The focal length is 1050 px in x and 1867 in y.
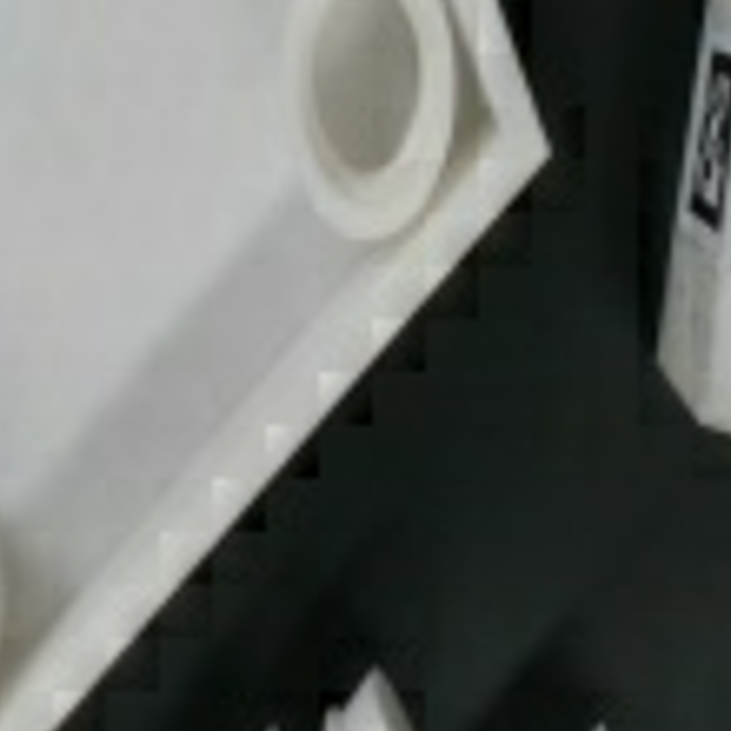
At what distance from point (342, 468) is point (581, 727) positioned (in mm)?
67

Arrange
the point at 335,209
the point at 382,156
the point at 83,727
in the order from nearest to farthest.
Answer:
the point at 335,209, the point at 382,156, the point at 83,727

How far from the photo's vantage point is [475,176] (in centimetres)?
19.7

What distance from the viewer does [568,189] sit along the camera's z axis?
23.0 centimetres

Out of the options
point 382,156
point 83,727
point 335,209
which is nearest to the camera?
point 335,209

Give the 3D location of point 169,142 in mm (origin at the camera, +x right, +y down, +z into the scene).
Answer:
(-41, -26, 224)

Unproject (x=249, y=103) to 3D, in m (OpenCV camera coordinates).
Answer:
(-0.024, -0.031, 0.223)

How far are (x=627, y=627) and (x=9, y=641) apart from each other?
13.9 cm

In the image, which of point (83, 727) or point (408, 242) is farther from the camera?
point (83, 727)

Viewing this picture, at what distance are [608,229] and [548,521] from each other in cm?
4.0

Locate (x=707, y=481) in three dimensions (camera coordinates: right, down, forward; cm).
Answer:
(7.9, 1.5, 23.9)

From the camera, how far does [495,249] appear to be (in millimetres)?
231

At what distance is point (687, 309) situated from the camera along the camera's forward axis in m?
0.217

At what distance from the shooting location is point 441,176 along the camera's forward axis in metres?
0.204

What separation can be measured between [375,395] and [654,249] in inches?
2.57

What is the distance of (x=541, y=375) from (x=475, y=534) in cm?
2.6

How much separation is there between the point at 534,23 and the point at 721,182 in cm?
4.5

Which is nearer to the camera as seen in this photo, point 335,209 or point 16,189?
point 335,209

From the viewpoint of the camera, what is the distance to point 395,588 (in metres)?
0.241

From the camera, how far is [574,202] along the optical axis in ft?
0.754

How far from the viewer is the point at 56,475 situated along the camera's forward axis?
233 millimetres

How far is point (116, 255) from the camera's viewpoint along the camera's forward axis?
0.744 ft

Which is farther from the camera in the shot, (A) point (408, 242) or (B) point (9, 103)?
(B) point (9, 103)
